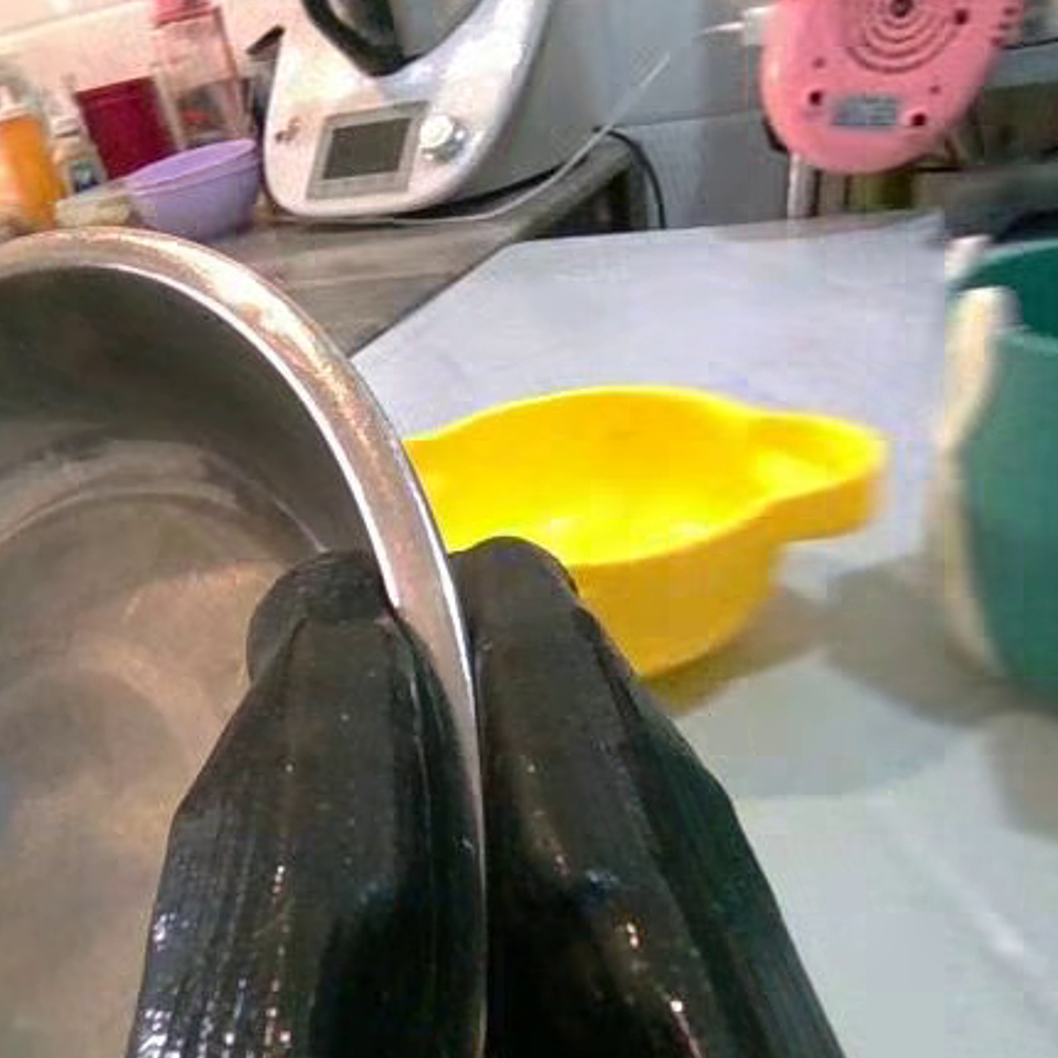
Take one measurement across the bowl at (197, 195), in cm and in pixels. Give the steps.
Actual size ≈ 12.9 cm
Opposite edges: (141, 214), (260, 175)
Size in pixels = sqrt((260 - 141)^2 + (214 - 175)^2) = 125 px
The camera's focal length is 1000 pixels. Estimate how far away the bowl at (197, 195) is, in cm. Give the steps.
Depth = focal length * actual size / size in pixels = 1000 * 12.9 / 125 = 103.2 cm
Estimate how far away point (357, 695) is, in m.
0.067
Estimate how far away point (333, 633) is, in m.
0.074
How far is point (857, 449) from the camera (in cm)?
25.3
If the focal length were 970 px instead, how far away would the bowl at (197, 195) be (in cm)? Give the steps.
Depth = focal length * actual size / size in pixels = 970 * 12.9 / 125 = 100.1 cm
